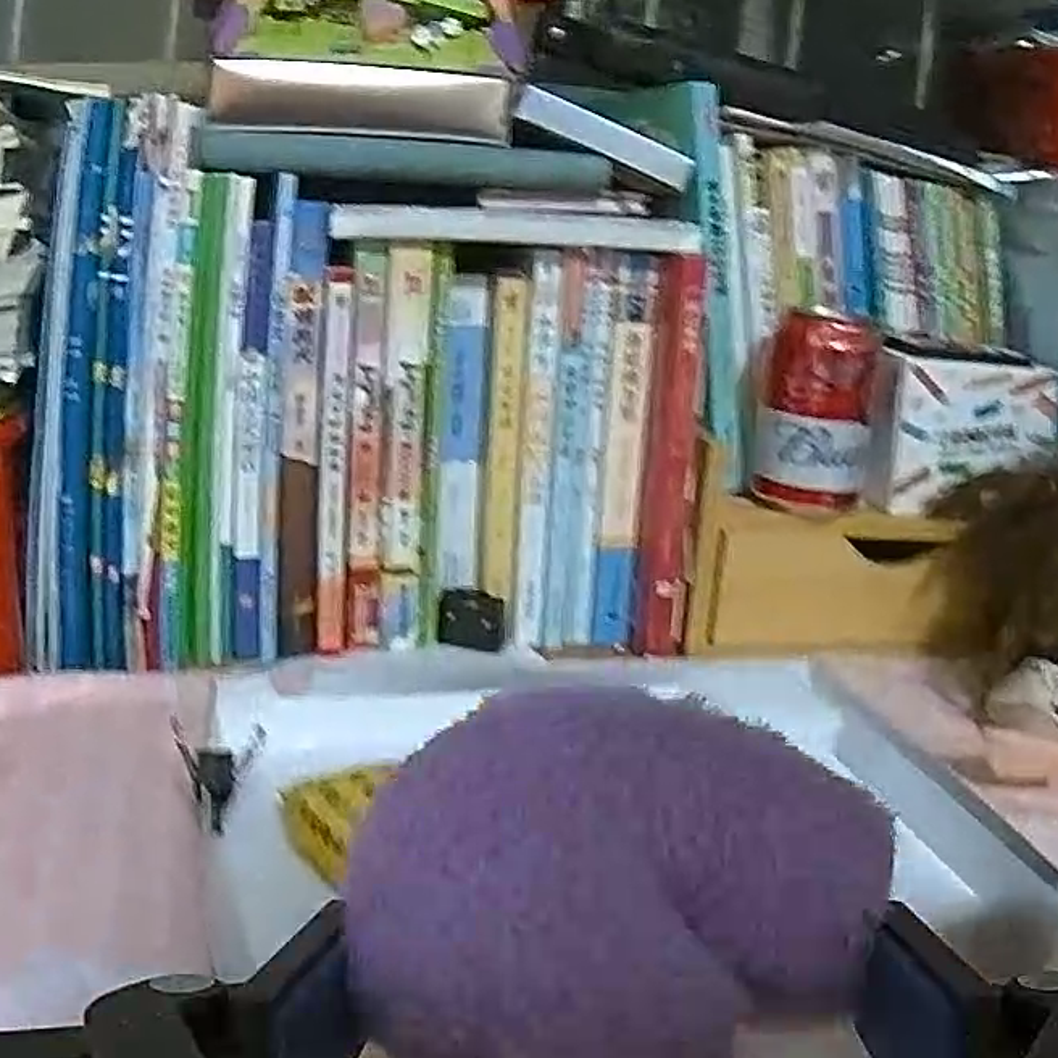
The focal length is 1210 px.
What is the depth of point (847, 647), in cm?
71.9
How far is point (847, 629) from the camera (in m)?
0.71
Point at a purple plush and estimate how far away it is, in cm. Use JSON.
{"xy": [581, 883], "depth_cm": 13.0}
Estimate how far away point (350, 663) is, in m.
0.65
